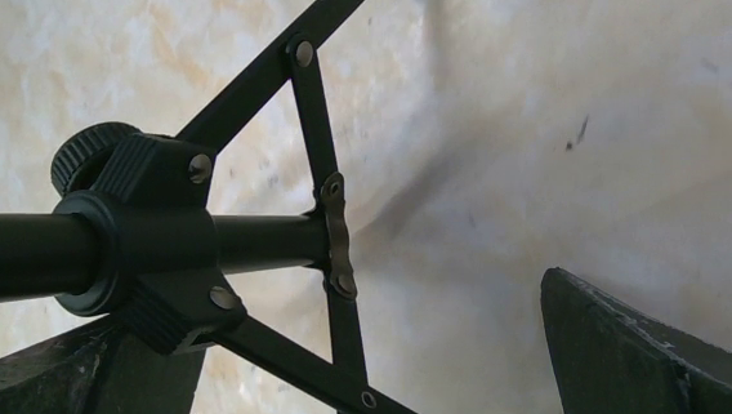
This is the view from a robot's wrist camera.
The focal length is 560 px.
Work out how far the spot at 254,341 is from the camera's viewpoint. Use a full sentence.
The image puts the spot at 254,341 at a depth of 11.1 cm.

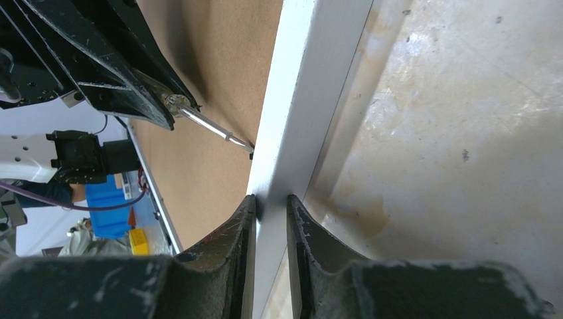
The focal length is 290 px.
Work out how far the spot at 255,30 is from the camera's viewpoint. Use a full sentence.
The image puts the spot at 255,30 at a depth of 15.9 cm.

